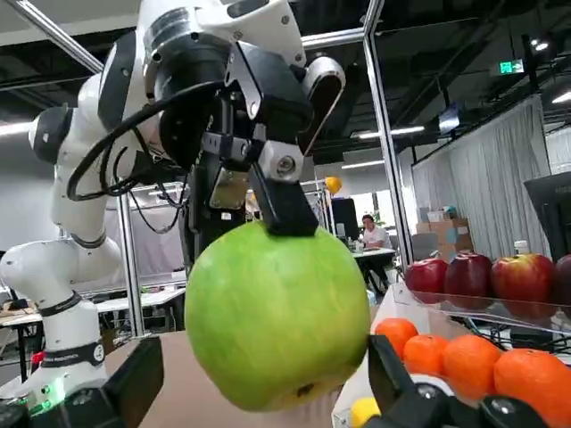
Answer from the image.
To line the gripper up with the apple at pixel (277, 316), it should move 0.006 m to the right and 0.024 m up.
